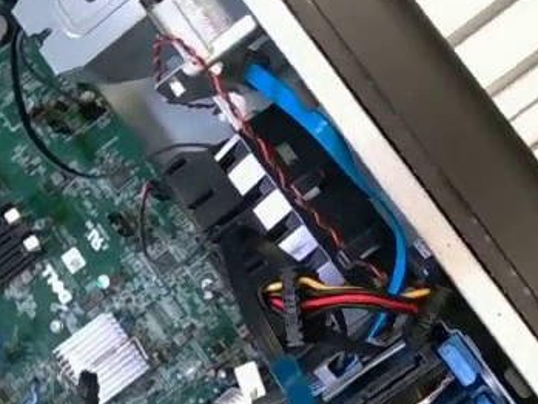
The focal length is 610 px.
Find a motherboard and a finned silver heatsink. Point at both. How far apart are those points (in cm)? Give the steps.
Motherboard: at (10, 276), depth ≈ 37.6 cm
Finned silver heatsink: at (102, 347), depth ≈ 36.7 cm
Difference in the image plane ≈ 7.5 cm
Depth difference = 37.6 − 36.7 = 0.9 cm
Distance = √(difference in the image plane² + depth difference²) = √(7.5² + 0.9²) = 7.6 cm
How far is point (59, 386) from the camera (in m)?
0.379
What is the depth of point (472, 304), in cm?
20.4
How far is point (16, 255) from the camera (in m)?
0.377
